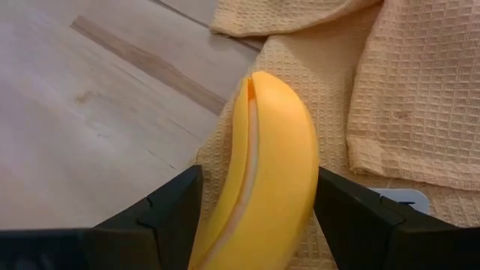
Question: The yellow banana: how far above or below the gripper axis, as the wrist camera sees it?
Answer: 1.3 centimeters up

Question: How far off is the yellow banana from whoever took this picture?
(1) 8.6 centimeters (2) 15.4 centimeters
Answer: 1

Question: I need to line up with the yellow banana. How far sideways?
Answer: 0.2 centimeters to the left

